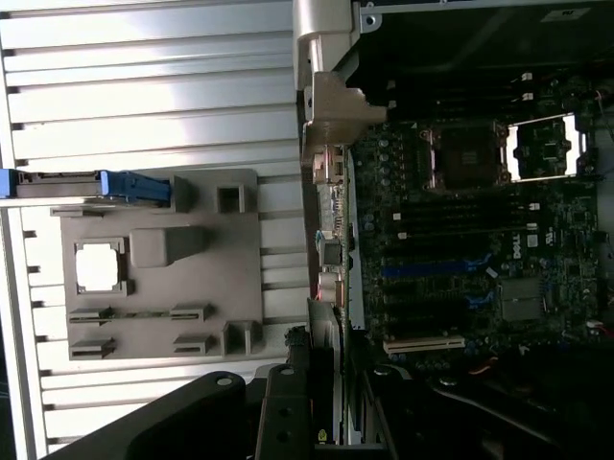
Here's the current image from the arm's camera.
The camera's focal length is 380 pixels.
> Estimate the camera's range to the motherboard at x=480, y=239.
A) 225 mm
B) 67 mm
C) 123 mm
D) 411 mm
D
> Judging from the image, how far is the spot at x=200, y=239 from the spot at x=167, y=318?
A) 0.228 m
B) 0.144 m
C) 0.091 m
C
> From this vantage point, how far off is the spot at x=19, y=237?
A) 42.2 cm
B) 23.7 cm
A
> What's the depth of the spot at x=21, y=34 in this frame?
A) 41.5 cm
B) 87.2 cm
A
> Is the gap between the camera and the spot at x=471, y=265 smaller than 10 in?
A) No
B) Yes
A
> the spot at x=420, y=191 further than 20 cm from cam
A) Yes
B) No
A
